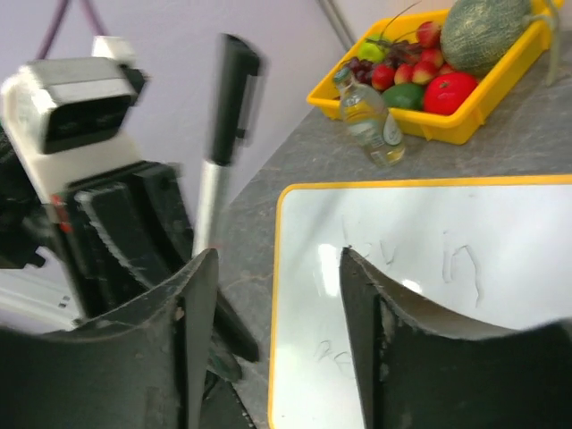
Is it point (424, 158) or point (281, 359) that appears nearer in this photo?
point (281, 359)

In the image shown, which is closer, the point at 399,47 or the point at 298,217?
the point at 298,217

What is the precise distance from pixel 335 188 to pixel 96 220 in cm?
21.1

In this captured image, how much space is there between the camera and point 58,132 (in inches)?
6.28

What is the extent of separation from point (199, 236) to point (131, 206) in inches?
2.10

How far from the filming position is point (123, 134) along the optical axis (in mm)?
199

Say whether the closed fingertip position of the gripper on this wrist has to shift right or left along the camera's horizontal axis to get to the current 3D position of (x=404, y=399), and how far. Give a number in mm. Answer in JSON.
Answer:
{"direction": "right", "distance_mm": 28}

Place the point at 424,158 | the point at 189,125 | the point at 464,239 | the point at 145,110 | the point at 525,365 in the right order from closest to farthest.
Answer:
the point at 525,365
the point at 464,239
the point at 424,158
the point at 145,110
the point at 189,125

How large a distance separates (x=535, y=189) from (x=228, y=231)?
594 millimetres

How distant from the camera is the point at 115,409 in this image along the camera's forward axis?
0.062 metres

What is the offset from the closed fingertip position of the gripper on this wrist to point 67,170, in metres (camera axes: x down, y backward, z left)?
(-0.041, -0.029, 0.109)

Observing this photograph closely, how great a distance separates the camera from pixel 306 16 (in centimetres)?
83.0

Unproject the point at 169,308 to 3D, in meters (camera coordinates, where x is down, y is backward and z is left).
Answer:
(0.024, -0.087, 0.029)

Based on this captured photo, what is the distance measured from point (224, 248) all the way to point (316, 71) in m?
0.509

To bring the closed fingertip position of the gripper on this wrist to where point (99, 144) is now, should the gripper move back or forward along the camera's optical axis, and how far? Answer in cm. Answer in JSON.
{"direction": "forward", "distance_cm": 3.9}

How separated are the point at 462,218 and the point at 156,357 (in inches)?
9.12

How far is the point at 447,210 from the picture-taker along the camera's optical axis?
25.4cm

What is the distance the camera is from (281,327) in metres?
0.376

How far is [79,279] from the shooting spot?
193mm

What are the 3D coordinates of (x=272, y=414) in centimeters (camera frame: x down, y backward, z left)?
(22.1, -38.4, 1.4)

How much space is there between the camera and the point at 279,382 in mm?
377

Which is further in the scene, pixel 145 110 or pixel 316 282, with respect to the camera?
pixel 145 110

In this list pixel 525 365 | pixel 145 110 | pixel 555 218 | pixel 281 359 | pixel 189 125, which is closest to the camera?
pixel 525 365

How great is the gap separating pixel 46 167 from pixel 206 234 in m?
0.091

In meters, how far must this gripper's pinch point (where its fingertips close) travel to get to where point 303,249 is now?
0.207

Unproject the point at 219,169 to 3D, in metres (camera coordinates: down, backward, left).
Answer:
(-0.017, -0.130, 0.024)

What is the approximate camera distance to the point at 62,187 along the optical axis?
177 millimetres
